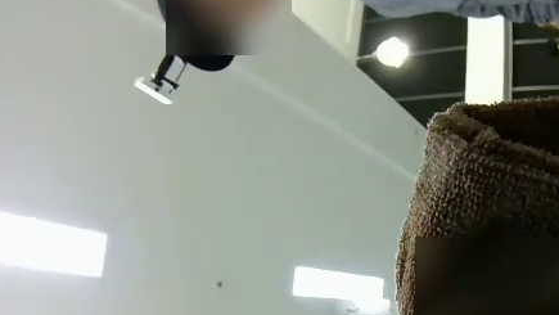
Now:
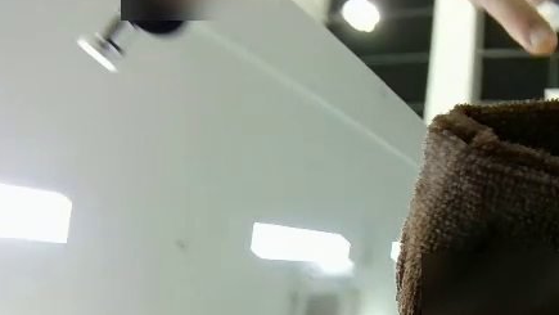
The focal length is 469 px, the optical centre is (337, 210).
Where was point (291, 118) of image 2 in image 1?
[326, 158]
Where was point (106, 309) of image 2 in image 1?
out of view
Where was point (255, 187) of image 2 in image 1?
[290, 226]
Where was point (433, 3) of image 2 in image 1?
[465, 37]
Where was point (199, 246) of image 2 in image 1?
[235, 284]
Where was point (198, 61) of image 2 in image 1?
[233, 102]
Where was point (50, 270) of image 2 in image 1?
[86, 305]
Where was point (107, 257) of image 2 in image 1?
[143, 294]
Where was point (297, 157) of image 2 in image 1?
[332, 197]
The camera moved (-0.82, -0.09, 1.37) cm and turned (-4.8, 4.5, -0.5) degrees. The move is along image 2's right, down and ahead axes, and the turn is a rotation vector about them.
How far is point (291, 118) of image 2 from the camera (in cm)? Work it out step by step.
In image 1: (326, 158)
Lens distortion: small
With the camera's turn undone = (326, 158) rotated by (4.8, -4.5, 0.5) degrees = (289, 117)
Parallax in x = 289 − 291 = -2 px, too small to triangulate
Depth ≈ 270.7 cm
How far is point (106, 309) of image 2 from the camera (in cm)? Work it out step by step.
In image 1: out of view, so can't triangulate
Depth ≈ 165.0 cm
